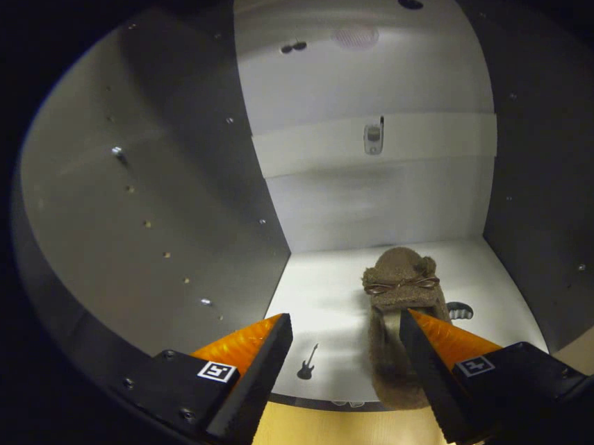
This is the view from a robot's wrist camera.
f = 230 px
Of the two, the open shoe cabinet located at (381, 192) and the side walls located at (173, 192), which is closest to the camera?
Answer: side walls
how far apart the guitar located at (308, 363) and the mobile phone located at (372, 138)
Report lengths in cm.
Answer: 32.2
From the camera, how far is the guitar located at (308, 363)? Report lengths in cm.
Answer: 21.4
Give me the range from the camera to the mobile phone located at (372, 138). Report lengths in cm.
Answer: 25.9
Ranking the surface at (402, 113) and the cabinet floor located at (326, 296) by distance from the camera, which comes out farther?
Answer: cabinet floor located at (326, 296)
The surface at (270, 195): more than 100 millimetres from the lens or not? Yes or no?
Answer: Yes.
